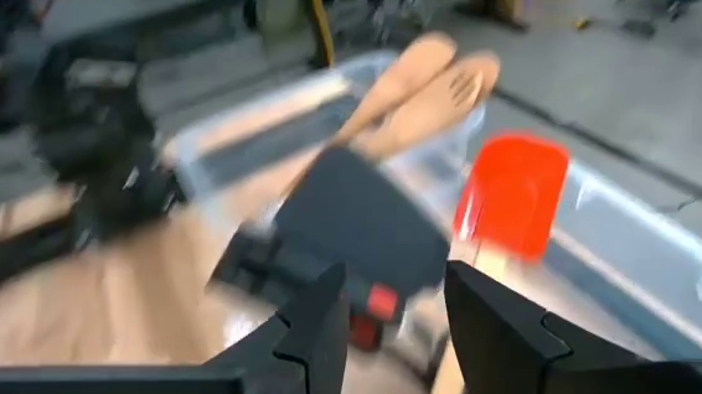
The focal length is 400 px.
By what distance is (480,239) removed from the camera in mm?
272

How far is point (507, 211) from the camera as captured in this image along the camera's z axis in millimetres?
271

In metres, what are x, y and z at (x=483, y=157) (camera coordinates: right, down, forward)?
(0.095, -0.028, 0.284)

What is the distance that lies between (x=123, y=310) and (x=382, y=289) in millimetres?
332

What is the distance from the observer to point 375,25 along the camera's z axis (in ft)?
11.047

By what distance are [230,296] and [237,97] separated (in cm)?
271.4

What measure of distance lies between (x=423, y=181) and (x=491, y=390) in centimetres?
44.5

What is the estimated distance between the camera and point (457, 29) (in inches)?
123.63

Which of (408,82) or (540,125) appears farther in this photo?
(540,125)

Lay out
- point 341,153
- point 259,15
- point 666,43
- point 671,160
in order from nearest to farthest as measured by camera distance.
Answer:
point 341,153, point 671,160, point 666,43, point 259,15

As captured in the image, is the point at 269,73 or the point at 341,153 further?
the point at 269,73

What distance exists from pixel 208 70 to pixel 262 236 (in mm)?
3295

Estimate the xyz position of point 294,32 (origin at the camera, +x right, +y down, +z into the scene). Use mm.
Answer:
(-474, -1387, 3426)

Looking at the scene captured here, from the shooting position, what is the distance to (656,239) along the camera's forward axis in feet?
0.745

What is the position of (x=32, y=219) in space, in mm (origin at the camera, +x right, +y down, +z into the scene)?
(-464, 34, 593)

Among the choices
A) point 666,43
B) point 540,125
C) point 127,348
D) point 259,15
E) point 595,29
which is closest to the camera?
point 127,348

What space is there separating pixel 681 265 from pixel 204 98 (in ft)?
9.742

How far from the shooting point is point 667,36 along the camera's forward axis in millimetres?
2524

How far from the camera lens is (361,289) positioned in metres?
0.256

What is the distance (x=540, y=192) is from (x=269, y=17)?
3.457 meters

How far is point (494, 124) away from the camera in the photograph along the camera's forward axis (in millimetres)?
2106

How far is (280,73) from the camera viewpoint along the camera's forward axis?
2949 mm
